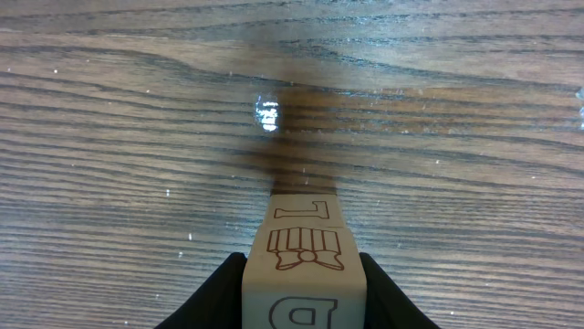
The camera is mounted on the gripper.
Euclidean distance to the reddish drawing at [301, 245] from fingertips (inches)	0.5
